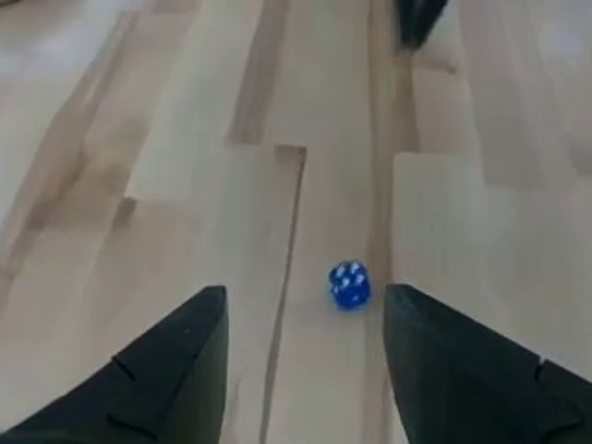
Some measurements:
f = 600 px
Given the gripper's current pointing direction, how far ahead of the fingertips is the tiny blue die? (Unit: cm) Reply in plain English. Roughly 11.8 cm.
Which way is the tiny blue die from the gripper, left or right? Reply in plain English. Hmm, right.
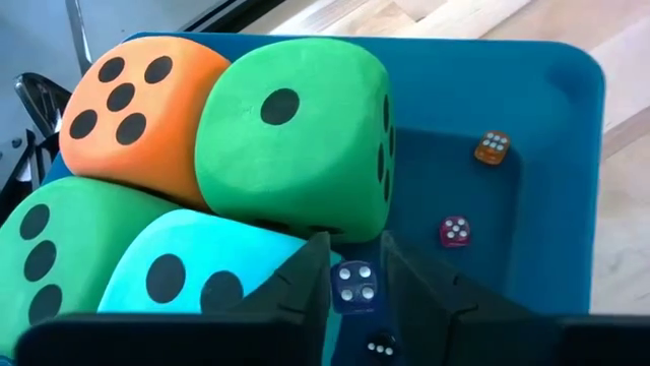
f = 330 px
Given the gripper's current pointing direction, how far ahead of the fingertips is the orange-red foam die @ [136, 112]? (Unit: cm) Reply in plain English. Roughly 6.0 cm.
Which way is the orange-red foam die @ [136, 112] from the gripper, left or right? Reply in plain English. Hmm, left.
